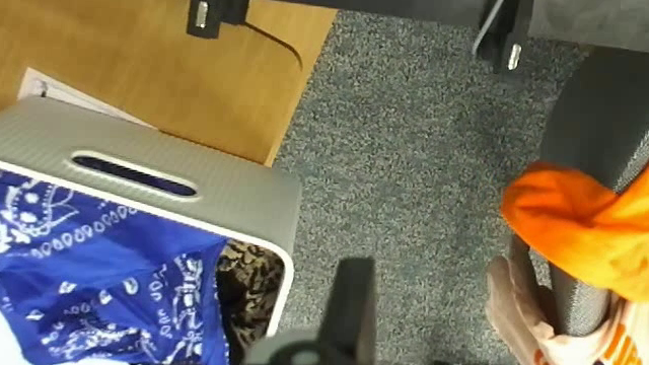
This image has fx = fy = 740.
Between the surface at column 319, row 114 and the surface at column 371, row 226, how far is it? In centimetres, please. Roughly 26.0 centimetres in a straight line.
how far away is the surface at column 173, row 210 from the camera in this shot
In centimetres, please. Its depth is about 57.9 centimetres.
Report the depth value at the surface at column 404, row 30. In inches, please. Estimated at 53.3 inches.
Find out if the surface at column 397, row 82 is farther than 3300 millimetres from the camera No.
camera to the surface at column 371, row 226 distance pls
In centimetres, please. Maybe 153.1 centimetres.
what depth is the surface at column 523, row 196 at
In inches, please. The surface at column 523, row 196 sits about 25.3 inches away.
